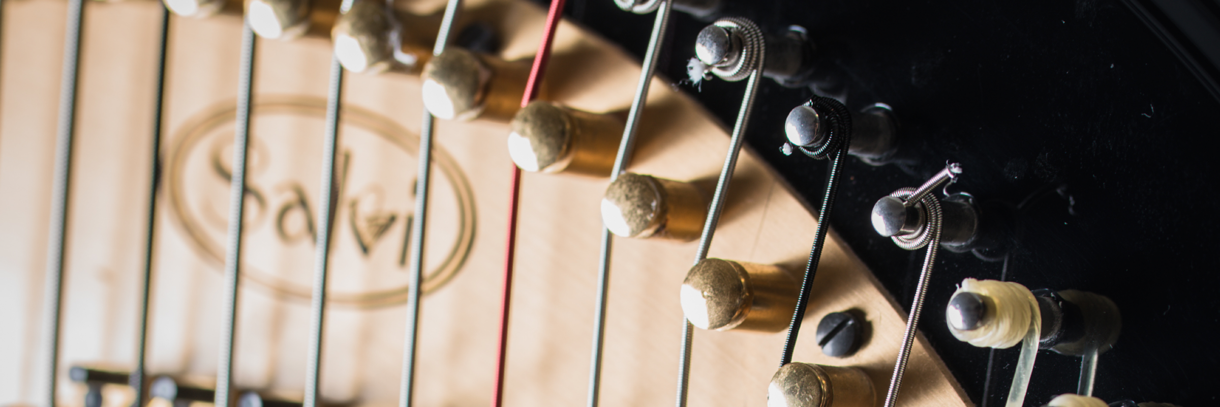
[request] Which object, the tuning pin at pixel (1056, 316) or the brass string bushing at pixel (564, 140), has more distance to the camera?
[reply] The brass string bushing.
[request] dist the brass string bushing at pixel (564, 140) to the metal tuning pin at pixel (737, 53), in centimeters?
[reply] Around 3.4 cm.
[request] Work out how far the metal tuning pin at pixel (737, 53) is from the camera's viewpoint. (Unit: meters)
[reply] Around 0.178 m.
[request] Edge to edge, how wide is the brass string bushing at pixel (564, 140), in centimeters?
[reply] Around 1.0 cm.
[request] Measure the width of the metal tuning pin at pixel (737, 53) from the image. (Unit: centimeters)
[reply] Around 0.7 cm.
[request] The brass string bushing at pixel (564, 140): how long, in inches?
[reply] Around 0.7 in.
